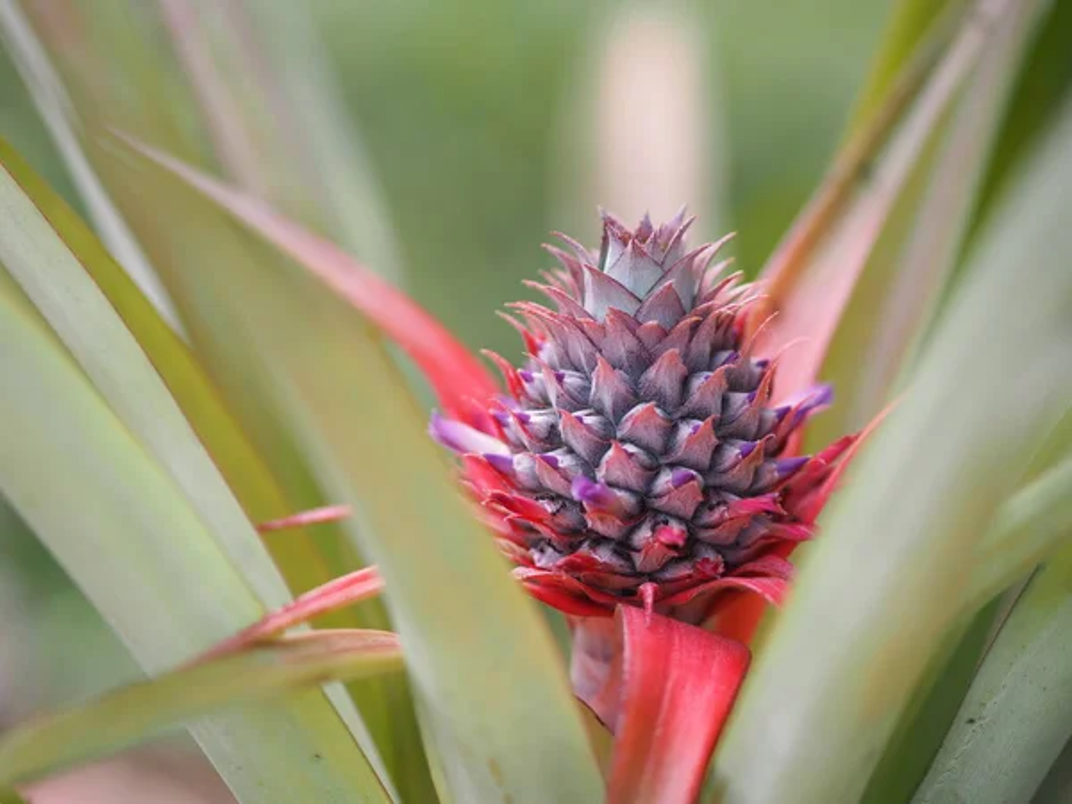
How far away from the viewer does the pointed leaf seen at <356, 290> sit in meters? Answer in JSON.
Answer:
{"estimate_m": 0.286}
